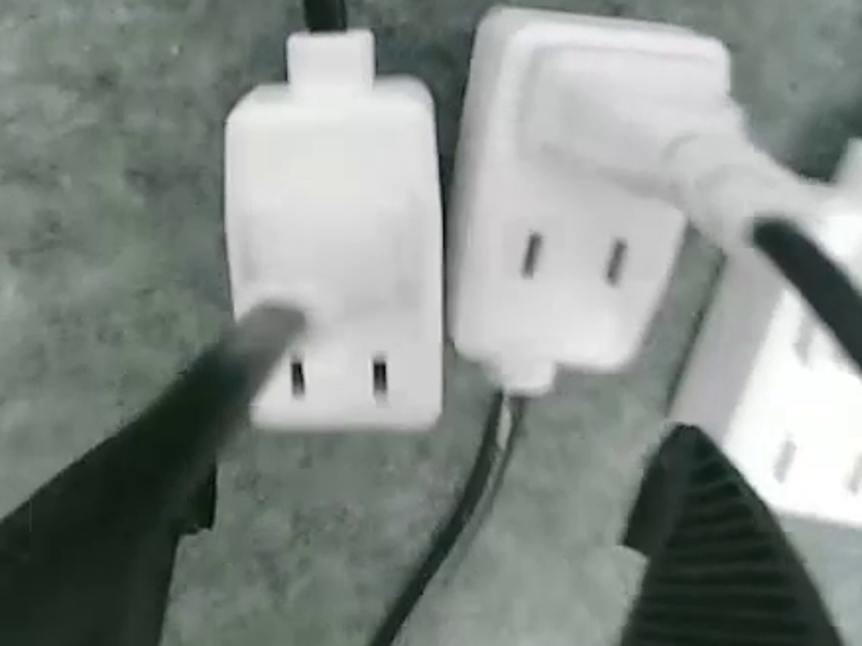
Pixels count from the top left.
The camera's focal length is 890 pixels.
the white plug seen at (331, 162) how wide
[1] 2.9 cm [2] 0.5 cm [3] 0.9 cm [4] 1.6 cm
[1] 2.9 cm
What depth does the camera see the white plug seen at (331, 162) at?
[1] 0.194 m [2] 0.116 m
[2] 0.116 m
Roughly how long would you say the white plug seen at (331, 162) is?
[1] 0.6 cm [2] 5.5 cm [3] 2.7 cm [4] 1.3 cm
[2] 5.5 cm
